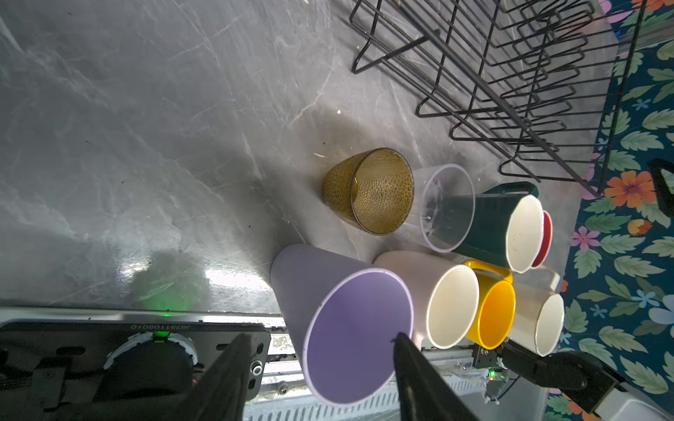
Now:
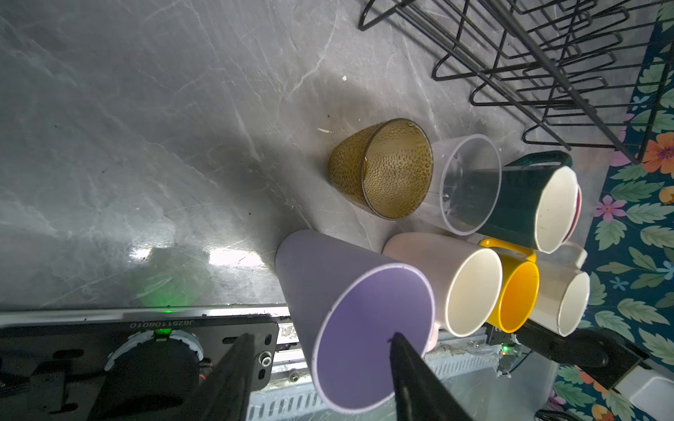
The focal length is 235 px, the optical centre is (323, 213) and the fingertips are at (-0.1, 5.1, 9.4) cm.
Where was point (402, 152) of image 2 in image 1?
[388, 177]
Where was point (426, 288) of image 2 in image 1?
[405, 293]
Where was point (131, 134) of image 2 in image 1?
[150, 151]
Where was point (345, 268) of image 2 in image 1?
[334, 272]
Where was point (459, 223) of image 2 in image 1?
[439, 242]
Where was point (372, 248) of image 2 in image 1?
[360, 260]
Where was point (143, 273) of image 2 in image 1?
[147, 276]
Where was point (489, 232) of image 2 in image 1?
[467, 252]
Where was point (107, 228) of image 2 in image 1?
[119, 233]
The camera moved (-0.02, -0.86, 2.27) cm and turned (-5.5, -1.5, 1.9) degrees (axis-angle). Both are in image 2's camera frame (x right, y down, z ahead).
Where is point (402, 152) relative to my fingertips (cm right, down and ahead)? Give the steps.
In image 1: (388, 177)
Lens distortion: small
Corrected for the turn = (388, 177) rotated by (5.5, 1.5, -1.9) degrees = (394, 151)
Shift in x = 394 - 402 = -8 px, too small to triangulate
Depth by eye ≈ 21.9 cm
Right of the camera ≈ 7.4 cm
Down from the camera ≈ -5.3 cm
Offset = (right, down, depth) - fingertips = (7.4, -5.3, 21.9) - (-0.1, 5.1, 9.4) = (7.5, -10.4, 12.5) cm
Would the fingertips close on that exact spot? no
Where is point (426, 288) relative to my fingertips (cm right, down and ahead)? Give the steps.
In image 1: (405, 293)
Lens distortion: small
Corrected for the turn = (405, 293) rotated by (5.5, 1.5, -1.9) degrees = (412, 266)
Shift in y = 266 - 288 = -22 px
Pixels from centre = 266 - 213 = 53 px
Depth = (focal length · move down - pixels from centre · move ahead) / shift = (235 · (-0.86) - 53 · 2.27) / (-22) = (-202.1 - 120.31) / (-22) = -322.41 / (-22) = 14.7 cm
Right of the camera ≈ 6.4 cm
Down from the camera ≈ 4.4 cm
Offset = (right, down, depth) - fingertips = (6.4, 4.4, 14.7) - (-0.1, 5.1, 9.4) = (6.5, -0.7, 5.3) cm
Would the fingertips close on that exact spot? no
